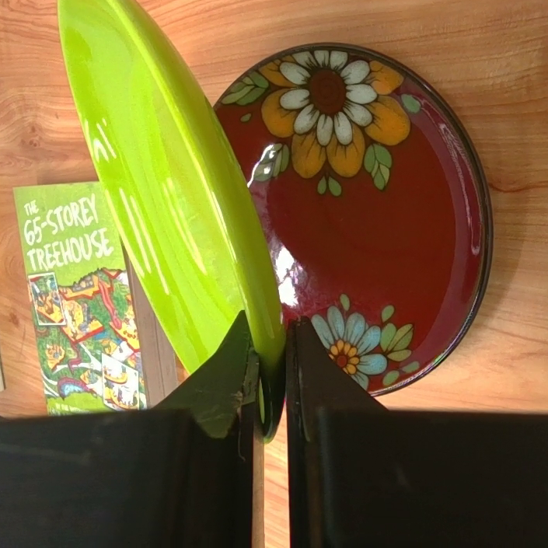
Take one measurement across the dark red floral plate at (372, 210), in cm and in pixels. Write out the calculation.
Physical span: about 14.4 cm
Edges: (317, 44), (425, 374)
Apparent span = sqrt((425 - 317)^2 + (374 - 44)^2) = 347 px
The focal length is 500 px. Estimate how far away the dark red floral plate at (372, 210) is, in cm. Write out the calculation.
Depth = focal length * physical span / apparent span = 500 * 14.4 / 347 = 20.7 cm
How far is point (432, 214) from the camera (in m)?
0.198
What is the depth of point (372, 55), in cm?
19.4
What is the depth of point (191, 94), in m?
0.108
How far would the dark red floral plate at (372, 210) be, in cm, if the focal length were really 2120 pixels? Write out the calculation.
Depth = focal length * physical span / apparent span = 2120 * 14.4 / 347 = 88.0 cm
